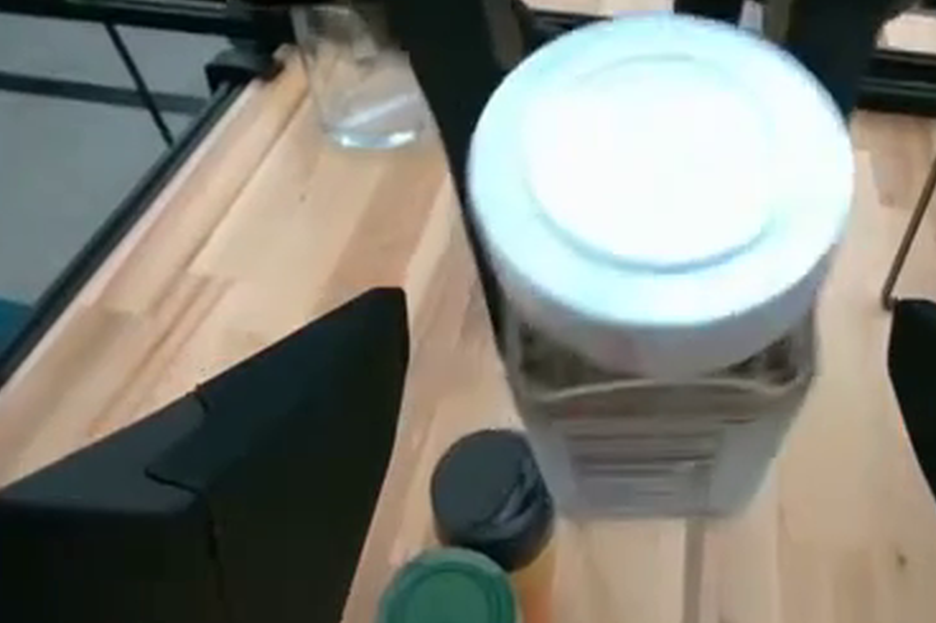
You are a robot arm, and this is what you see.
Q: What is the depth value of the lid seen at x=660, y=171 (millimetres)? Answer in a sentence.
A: The lid seen at x=660, y=171 appears at a camera distance of 96 mm.
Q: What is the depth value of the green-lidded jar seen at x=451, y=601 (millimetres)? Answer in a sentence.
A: The green-lidded jar seen at x=451, y=601 appears at a camera distance of 260 mm.
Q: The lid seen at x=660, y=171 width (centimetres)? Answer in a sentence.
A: The span of the lid seen at x=660, y=171 from edge to edge is 4.4 cm.
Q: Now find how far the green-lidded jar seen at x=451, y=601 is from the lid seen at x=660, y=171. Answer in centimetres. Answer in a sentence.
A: The vector from the lid seen at x=660, y=171 to the green-lidded jar seen at x=451, y=601 has a length of 21.6 cm.
